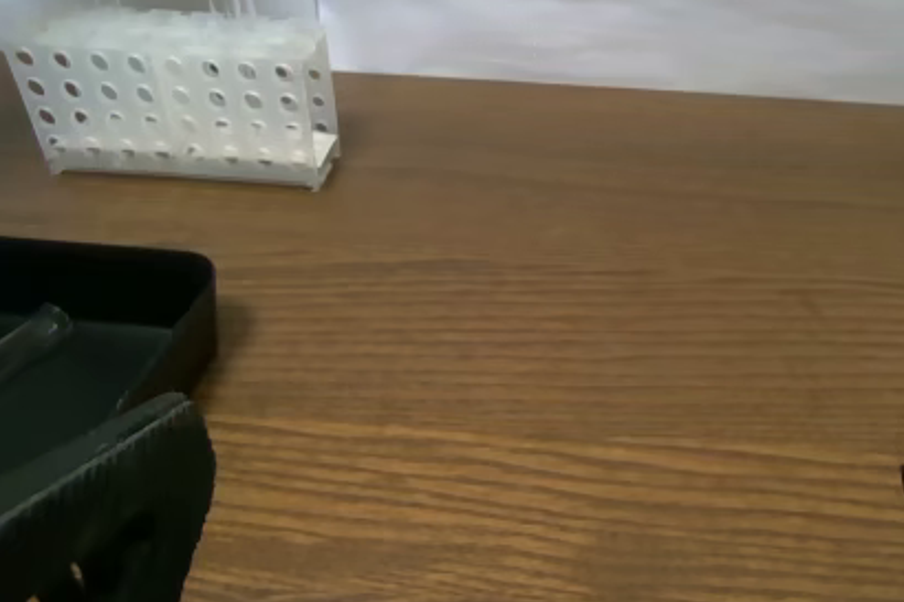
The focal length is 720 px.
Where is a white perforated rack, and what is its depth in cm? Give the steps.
Location: (166, 93)
Edge pixels: (18, 86), (333, 105)
Span in pixels = sqrt((333 - 18)**2 + (105 - 86)**2) = 316 px
Physical span ~ 18.8 cm
Depth = focal length * physical span / span in pixels = 720 * 18.8 / 316 = 42.8 cm
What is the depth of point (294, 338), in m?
0.348
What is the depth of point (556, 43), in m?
0.604
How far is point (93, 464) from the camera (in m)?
0.079
